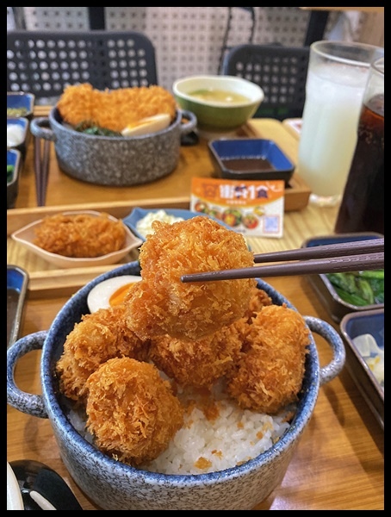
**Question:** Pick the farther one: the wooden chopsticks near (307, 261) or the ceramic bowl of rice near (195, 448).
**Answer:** Looks like the ceramic bowl of rice.

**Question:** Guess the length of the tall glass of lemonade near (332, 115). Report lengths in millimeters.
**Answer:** 161 millimeters.

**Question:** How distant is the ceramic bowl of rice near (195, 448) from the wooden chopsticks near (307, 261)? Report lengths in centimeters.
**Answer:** Approximately 13 centimeters.

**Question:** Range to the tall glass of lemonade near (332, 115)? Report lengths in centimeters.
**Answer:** Approximately 61 centimeters.

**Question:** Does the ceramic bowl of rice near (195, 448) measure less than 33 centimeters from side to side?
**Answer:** yes

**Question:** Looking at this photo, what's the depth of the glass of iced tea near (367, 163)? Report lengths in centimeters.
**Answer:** The glass of iced tea near (367, 163) sits about 54 centimeters away.

